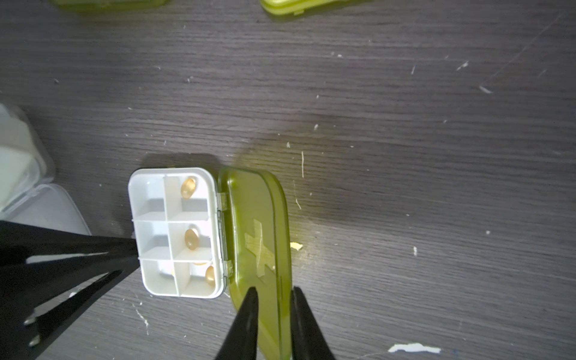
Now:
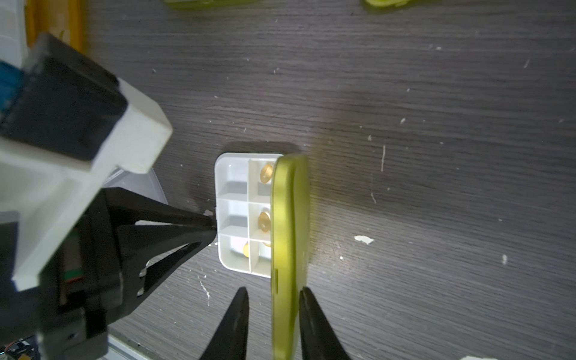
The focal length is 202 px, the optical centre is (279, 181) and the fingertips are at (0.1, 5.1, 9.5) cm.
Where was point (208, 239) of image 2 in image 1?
[132, 265]
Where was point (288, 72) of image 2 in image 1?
[202, 80]
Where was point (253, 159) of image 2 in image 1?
[170, 174]
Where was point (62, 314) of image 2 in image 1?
out of view
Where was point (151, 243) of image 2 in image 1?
[42, 284]
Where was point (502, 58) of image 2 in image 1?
[393, 65]
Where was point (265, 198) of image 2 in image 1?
[191, 214]
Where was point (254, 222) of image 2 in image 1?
[179, 242]
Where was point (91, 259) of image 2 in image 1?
out of view
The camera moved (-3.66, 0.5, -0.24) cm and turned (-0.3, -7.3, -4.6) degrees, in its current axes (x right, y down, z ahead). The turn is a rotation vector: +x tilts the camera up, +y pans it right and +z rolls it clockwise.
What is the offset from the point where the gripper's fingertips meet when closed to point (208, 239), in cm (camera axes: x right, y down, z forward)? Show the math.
Same point in image 1: (132, 265)
Lens distortion: small
With the camera's turn undone = (132, 265) rotated by (0.3, 7.3, 4.6) degrees = (163, 247)
Shift in x = 163 - 208 = -45 px
Pixels from centre = 163 - 279 = -116 px
Depth = (focal length * move right - pixels from centre * move ahead) / shift = (202 * (-3.66) - (-116) * (-0.24)) / (-45) = (-739.32 - 27.84) / (-45) = -767.16 / (-45) = 17.0 cm
Right of the camera ≈ -5.9 cm
Down from the camera ≈ 4.6 cm
From the fingertips = (right, down, depth) - fingertips = (-5.9, 4.6, 17.0) - (0.1, 5.1, 9.5) = (-6.0, -0.5, 7.5) cm
Is that point where the fingertips would close? no
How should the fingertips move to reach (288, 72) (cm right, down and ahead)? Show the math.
Same point in image 1: (202, 80)
Lens distortion: small
With the camera's turn undone = (202, 80) rotated by (0.3, 7.3, 4.6) degrees = (238, 78)
Shift in x = 238 - 288 = -50 px
Pixels from centre = 238 - 279 = -41 px
Depth = (focal length * move right - pixels from centre * move ahead) / shift = (202 * (-3.66) - (-41) * (-0.24)) / (-50) = (-739.32 - 9.84) / (-50) = -749.16 / (-50) = 15.0 cm
Right of the camera ≈ 0.7 cm
Down from the camera ≈ -7.5 cm
From the fingertips = (right, down, depth) - fingertips = (0.7, -7.5, 15.0) - (0.1, 5.1, 9.5) = (0.6, -12.6, 5.5) cm
Is that point where the fingertips would close? no
